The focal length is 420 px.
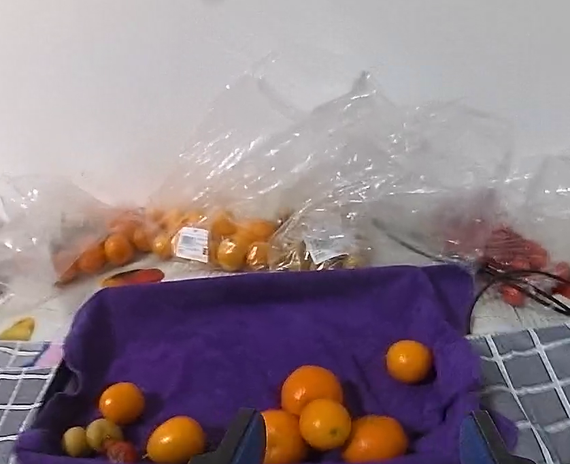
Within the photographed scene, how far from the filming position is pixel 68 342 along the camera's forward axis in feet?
1.118

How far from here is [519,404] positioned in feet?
0.851

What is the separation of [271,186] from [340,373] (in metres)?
0.241

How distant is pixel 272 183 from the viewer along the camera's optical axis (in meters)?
0.480

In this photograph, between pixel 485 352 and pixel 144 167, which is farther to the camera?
pixel 144 167

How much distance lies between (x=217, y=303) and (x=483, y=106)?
38.1 centimetres

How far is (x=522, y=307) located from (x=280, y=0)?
1.433 ft

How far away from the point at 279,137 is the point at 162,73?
18.9cm

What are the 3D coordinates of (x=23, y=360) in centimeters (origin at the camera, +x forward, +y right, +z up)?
(38.0, -29.3, -11.9)

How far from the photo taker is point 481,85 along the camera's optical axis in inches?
17.59

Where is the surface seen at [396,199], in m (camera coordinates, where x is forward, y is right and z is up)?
(0.382, 0.102, 0.032)

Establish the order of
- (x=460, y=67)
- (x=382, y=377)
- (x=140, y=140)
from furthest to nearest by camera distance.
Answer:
(x=140, y=140), (x=460, y=67), (x=382, y=377)

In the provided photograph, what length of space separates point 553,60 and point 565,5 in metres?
0.078

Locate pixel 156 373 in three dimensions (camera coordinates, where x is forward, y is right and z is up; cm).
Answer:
(33.9, -11.6, -11.7)

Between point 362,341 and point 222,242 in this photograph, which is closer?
point 362,341

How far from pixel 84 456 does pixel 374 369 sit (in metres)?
0.240

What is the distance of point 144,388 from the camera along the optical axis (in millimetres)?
325

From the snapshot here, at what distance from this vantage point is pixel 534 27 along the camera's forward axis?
15.66 inches

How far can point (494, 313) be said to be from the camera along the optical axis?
0.357 m

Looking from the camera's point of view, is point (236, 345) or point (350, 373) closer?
point (350, 373)

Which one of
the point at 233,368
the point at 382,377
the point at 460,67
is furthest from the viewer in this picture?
the point at 460,67

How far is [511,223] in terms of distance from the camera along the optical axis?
42.5 centimetres

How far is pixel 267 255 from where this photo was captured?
465mm
